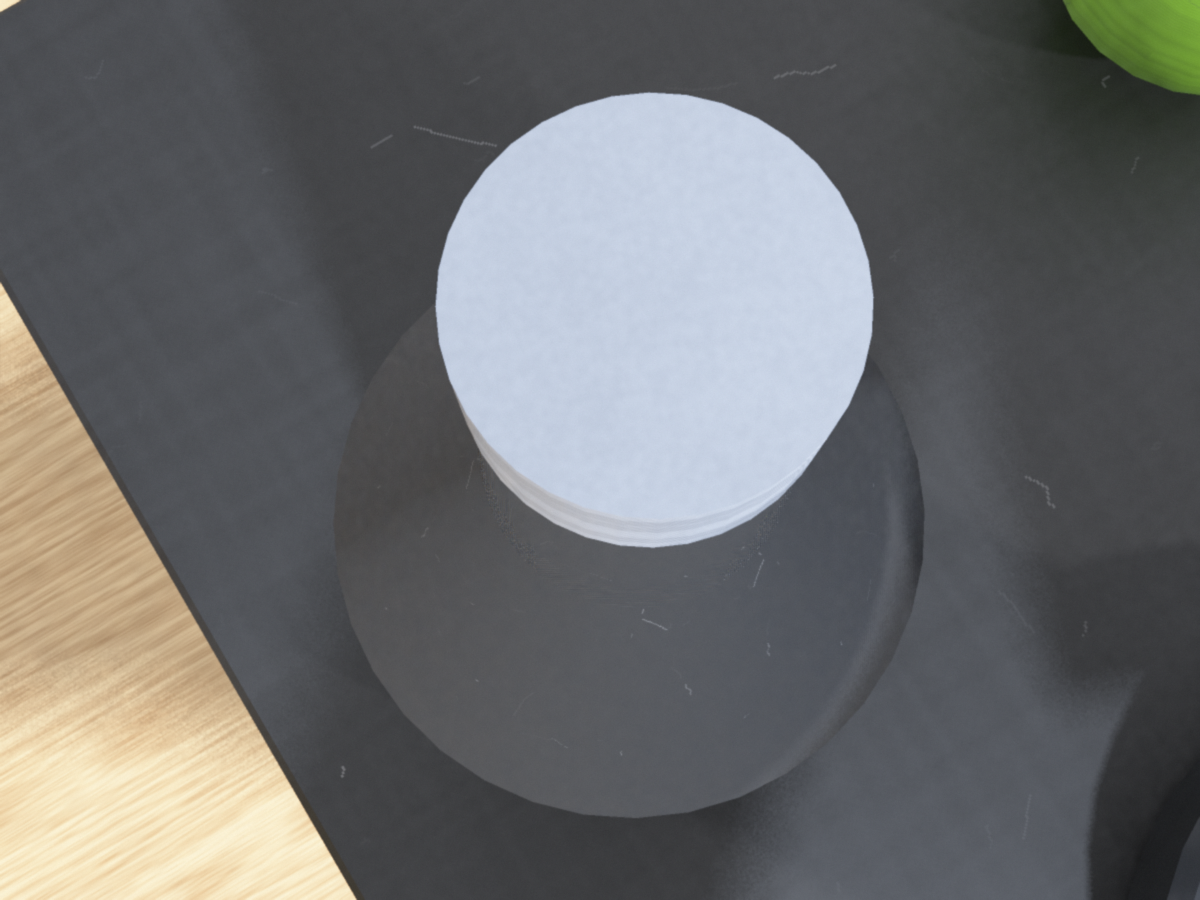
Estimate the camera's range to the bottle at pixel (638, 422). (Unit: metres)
0.128 m.
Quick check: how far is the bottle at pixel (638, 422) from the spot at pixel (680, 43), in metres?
0.335 m.
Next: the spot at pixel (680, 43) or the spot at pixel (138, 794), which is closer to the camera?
The spot at pixel (680, 43).
